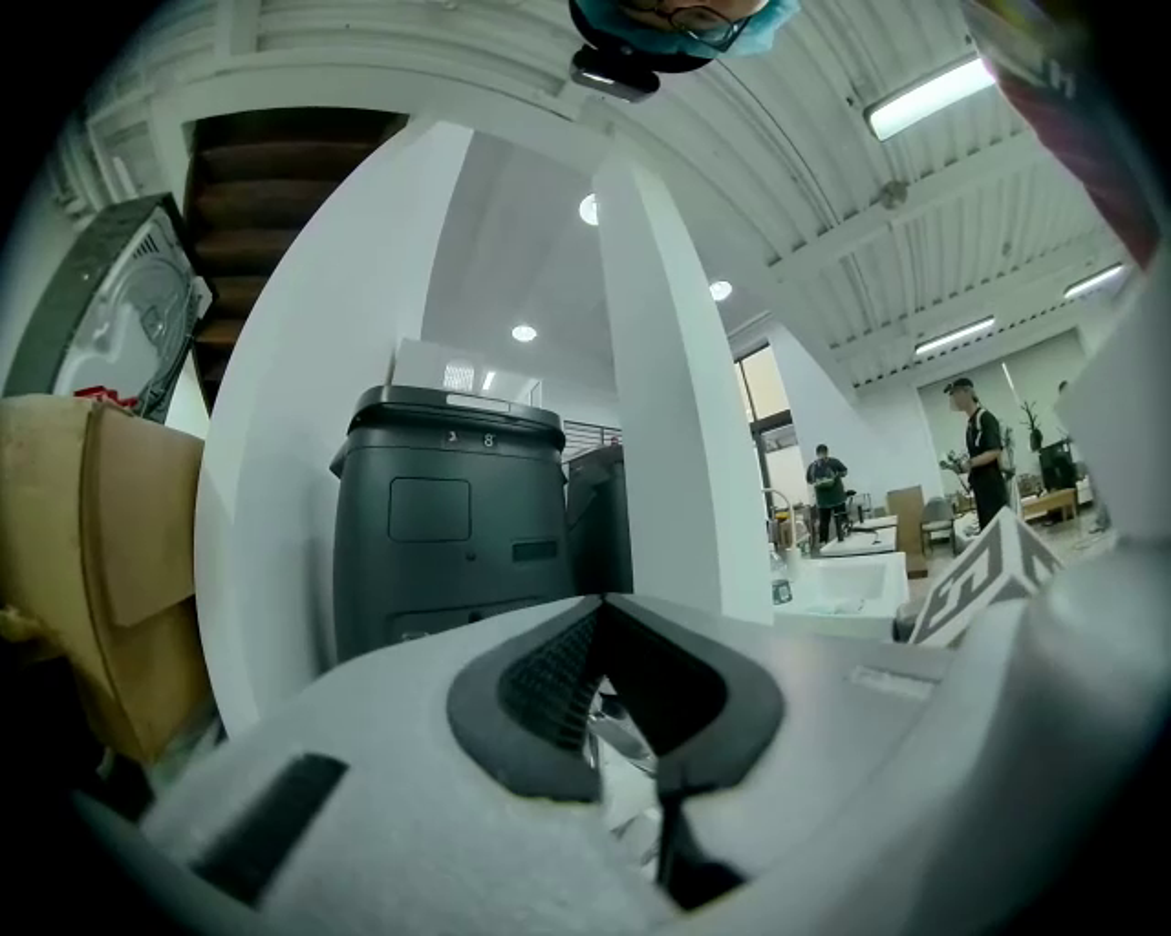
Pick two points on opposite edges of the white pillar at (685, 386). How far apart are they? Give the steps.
Real size ≈ 28.7 cm
Edge pixels: (618, 393), (736, 381)
Size in pixels = √((736 - 618)² + (393 - 381)²) = 119 px
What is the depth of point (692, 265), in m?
0.664
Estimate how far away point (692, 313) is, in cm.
57.5
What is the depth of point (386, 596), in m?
0.399
